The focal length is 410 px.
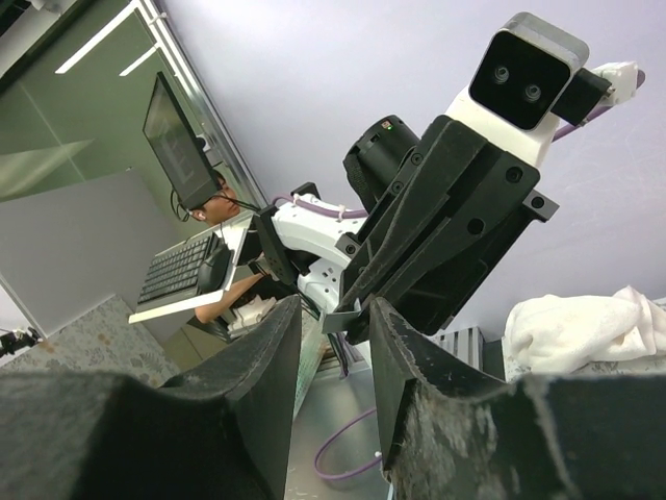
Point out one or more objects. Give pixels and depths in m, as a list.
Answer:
- staples [342,320]: 0.155 m

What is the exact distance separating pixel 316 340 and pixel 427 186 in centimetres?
84.4

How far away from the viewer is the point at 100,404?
0.032m

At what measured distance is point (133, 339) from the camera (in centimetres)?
212.5

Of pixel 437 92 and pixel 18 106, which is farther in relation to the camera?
pixel 18 106

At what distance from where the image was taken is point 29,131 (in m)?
2.600

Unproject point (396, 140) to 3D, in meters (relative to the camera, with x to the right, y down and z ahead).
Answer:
(0.044, -0.083, 0.294)

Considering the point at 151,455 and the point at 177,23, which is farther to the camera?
the point at 177,23

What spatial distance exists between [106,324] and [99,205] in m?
0.650

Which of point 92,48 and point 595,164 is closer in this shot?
point 595,164

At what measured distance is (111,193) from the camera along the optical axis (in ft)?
7.472

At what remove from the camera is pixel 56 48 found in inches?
89.80

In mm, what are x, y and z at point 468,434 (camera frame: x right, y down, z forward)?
(15, 20, 45)

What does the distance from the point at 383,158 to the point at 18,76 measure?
10.150ft

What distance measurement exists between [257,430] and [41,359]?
212.0 centimetres

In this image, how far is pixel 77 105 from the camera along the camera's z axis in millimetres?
2388

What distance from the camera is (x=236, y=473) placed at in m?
0.065

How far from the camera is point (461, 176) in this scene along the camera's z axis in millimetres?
196
